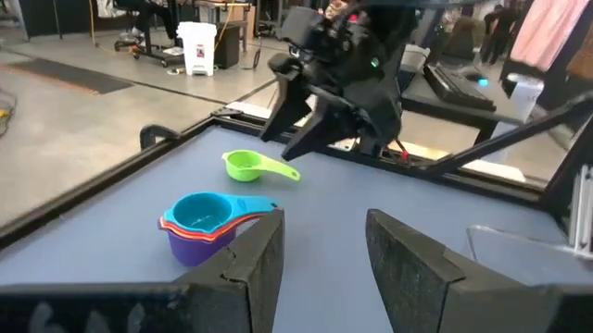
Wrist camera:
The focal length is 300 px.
> How far away from the viewer does the teal cup at pixel (205,213) sit?
377 mm
> the depth at the spot at pixel (6,128)?
2199 mm
> What's the length of the vector from the green cup at pixel (250,166) to the spot at pixel (277,270)?
459 mm
